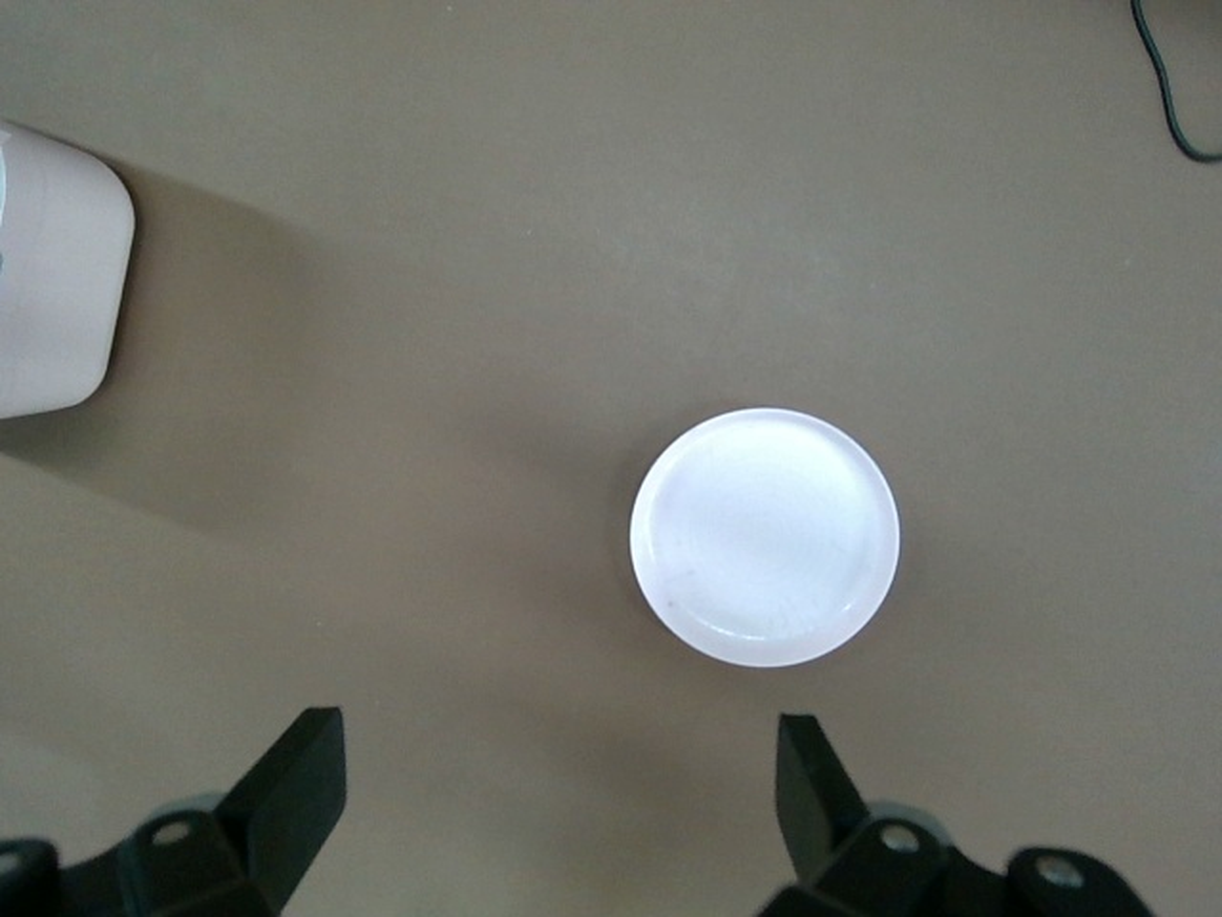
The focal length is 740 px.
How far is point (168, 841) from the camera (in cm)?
10.5
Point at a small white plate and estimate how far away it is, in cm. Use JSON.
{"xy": [766, 520], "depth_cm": 53.0}
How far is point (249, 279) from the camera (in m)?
0.559
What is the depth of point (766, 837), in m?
0.567
